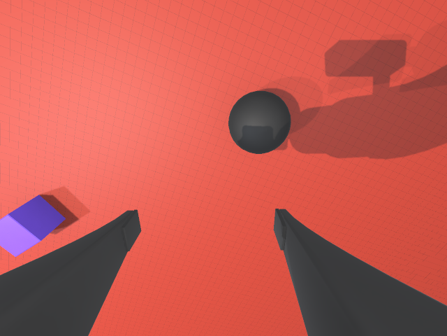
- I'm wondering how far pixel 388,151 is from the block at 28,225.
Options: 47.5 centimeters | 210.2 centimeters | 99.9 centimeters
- 47.5 centimeters
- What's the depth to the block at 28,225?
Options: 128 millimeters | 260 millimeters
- 260 millimeters
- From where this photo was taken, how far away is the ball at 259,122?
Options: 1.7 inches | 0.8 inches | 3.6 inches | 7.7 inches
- 7.7 inches
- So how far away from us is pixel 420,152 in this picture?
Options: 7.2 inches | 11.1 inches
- 11.1 inches
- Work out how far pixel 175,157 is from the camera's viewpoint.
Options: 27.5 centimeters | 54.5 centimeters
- 27.5 centimeters
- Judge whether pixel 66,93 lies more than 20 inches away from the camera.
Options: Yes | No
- No
